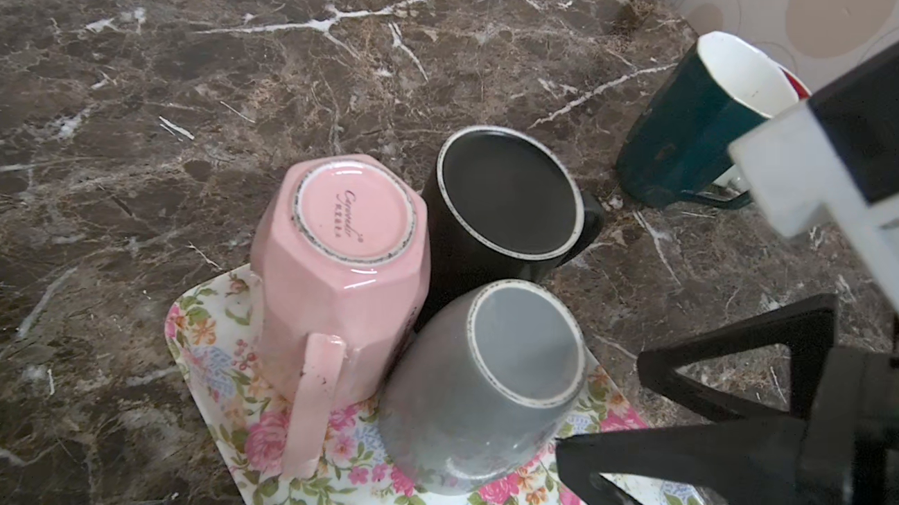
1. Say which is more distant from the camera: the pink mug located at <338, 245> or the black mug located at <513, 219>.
The black mug is the farther one.
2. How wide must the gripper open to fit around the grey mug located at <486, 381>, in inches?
The grey mug located at <486, 381>: about 2.6 in.
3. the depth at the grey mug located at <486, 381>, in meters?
Roughly 0.174 m from the viewpoint.
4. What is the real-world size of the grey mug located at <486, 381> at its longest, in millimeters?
Roughly 109 mm.
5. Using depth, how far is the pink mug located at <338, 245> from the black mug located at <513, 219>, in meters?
I get 0.092 m.
